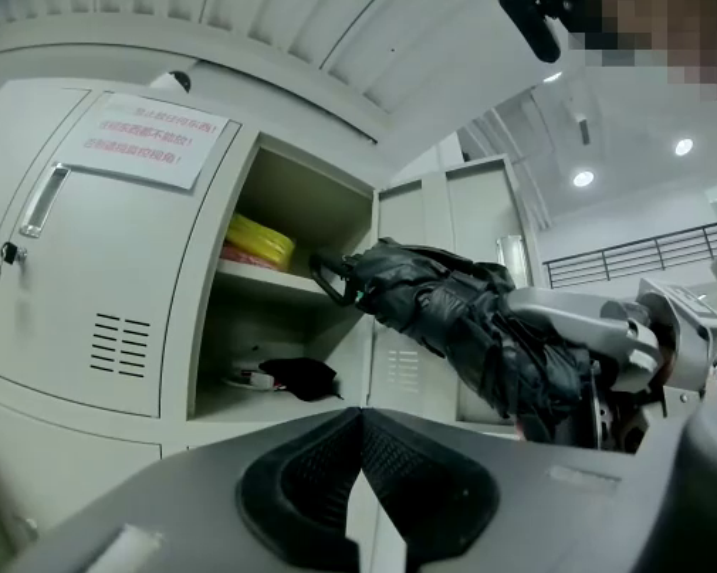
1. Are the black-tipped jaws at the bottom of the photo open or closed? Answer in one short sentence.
The jaws are closed, with their tips touching.
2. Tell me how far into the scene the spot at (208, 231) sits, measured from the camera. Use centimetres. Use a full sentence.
Relative to the camera, the spot at (208, 231) sits at a depth of 22.7 centimetres.
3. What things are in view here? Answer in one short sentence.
There are metal lockers, a paper sign with red writing, a yellow item on a shelf, a dark bundle of material, a railing, ceiling lights and robot parts.
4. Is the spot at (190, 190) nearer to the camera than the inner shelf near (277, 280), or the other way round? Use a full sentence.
In this photo, of the inner shelf near (277, 280) and the spot at (190, 190), the one closer to the camera is the spot at (190, 190).
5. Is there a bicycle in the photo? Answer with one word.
No
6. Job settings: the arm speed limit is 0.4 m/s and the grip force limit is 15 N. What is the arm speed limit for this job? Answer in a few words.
0.4 m/s
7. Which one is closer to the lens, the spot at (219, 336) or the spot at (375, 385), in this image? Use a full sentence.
Between the spot at (375, 385) and the spot at (219, 336), the nearer to the camera turns out to be the spot at (375, 385).
